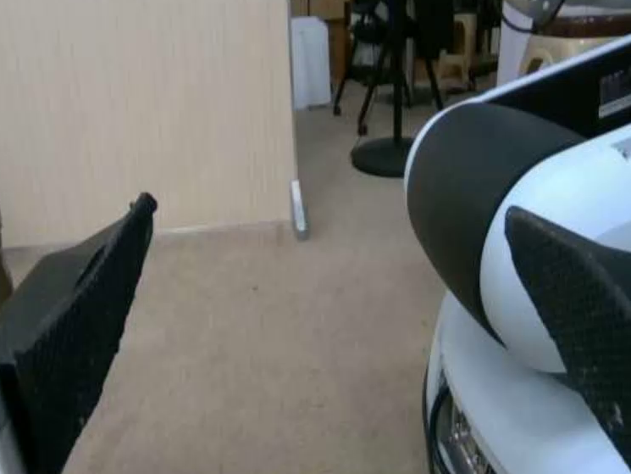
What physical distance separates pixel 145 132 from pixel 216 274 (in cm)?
40.5

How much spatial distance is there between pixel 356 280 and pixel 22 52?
1.034m

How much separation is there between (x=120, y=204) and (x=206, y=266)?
0.354 m

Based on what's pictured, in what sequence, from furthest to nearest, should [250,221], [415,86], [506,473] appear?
[415,86], [250,221], [506,473]

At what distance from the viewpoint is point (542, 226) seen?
111mm

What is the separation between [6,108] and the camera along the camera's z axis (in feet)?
3.731

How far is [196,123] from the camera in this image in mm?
1217

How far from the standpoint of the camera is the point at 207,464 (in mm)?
648

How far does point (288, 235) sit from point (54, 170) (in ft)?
2.352

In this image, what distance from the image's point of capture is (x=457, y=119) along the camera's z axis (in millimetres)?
418

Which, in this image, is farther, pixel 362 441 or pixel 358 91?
pixel 358 91

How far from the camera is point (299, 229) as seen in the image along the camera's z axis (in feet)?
4.052

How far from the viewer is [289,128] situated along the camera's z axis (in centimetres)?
126.4

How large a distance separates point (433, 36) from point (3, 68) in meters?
1.773

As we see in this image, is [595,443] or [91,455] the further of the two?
[91,455]

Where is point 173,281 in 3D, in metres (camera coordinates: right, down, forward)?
(-0.375, 0.088, 1.075)

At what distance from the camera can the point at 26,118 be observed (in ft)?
3.777

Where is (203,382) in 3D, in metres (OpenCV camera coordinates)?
(-0.216, 0.210, 0.791)

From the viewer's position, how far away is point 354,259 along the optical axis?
1148 millimetres

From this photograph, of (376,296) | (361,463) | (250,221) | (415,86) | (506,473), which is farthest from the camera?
(415,86)

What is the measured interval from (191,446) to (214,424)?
0.049m

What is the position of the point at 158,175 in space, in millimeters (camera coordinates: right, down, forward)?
(-481, -142, 1245)

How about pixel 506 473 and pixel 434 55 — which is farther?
pixel 434 55
